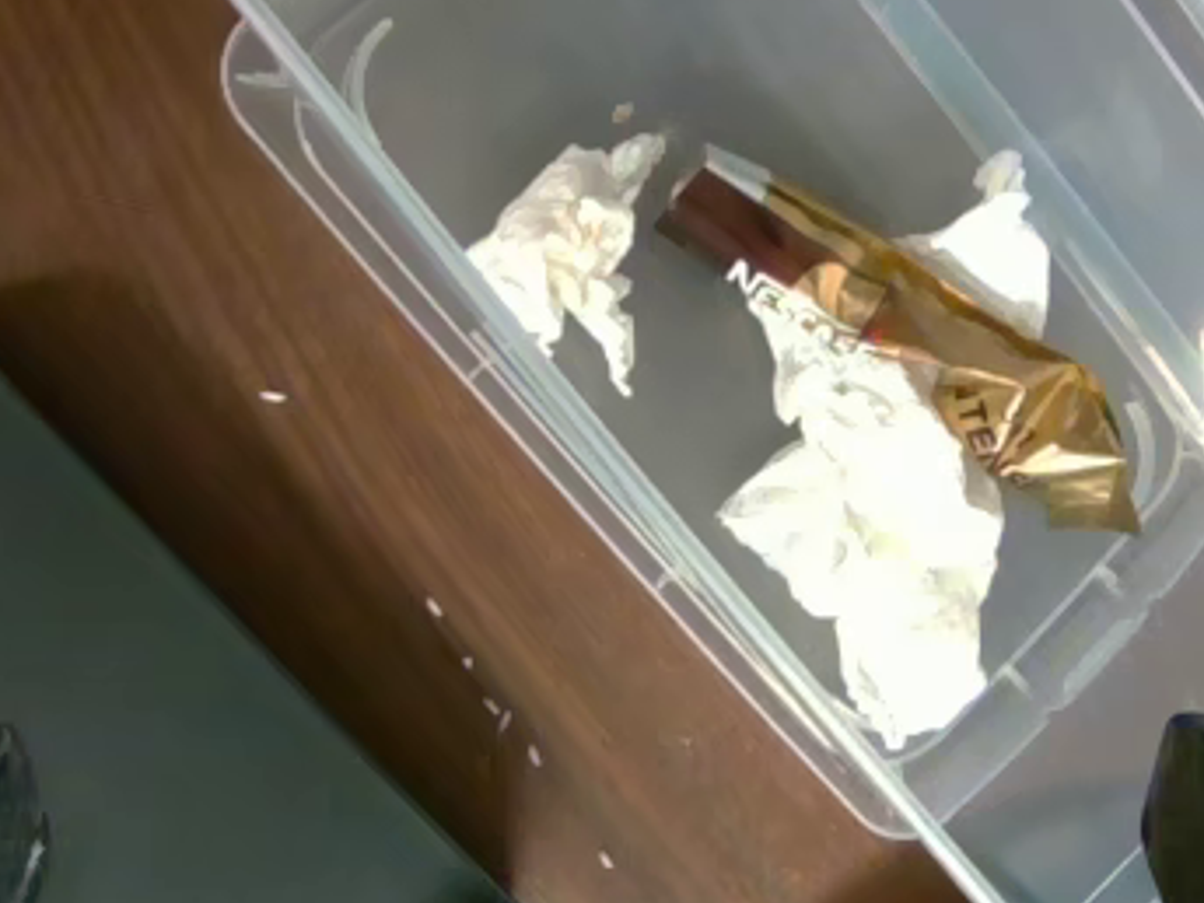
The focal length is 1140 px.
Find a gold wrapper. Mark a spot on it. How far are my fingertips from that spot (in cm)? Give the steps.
Where the fingertips would meet: pixel (595, 784), depth ~ 9.5 cm
Gold wrapper: pixel (1016, 393), depth ~ 32.8 cm
Forward = object depth - fingertip depth = 32.8 - 9.5 = 23.3 cm
Right of the fingertips ~ 11.9 cm
Down from the fingertips ~ -3.0 cm
Straight-line distance = sqrt(forward**2 + right**2 + down**2) = sqrt(23.3**2 + 11.9**2 + (-3.0)**2) = 26.3 cm
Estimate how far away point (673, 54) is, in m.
0.36
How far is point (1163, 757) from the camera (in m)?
0.09
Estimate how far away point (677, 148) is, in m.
0.36
